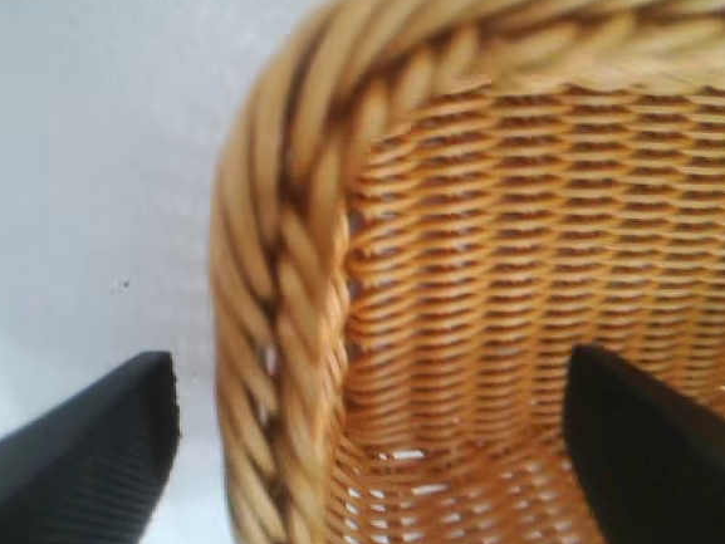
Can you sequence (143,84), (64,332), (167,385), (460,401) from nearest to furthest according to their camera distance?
1. (167,385)
2. (143,84)
3. (64,332)
4. (460,401)

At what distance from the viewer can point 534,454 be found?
0.22 m

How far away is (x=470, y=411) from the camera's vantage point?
210 millimetres

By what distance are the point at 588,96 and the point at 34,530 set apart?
0.15m

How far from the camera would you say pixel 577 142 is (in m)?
0.17

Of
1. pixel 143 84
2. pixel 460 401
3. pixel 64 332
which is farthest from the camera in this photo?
pixel 460 401

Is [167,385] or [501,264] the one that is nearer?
[167,385]

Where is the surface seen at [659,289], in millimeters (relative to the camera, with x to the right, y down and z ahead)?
(95, 6, 207)

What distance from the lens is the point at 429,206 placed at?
169mm

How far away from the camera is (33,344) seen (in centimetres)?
18.0

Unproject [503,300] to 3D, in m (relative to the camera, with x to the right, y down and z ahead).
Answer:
(0.042, 0.009, 0.192)

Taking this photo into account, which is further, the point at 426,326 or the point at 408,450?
the point at 408,450

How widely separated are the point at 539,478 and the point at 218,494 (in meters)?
0.11

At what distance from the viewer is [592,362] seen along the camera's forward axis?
0.363ft

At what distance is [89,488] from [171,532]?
0.15m

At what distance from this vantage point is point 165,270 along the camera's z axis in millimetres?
181

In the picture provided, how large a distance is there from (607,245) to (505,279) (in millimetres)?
33

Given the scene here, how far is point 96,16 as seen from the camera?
5.77 inches

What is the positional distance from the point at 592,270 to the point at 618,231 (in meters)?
0.01

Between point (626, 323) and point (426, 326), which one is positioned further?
point (626, 323)

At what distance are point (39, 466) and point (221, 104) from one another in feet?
0.35

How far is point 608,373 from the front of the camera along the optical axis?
0.344 feet

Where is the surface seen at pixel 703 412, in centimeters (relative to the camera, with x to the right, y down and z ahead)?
(4.8, 2.0, 9.2)
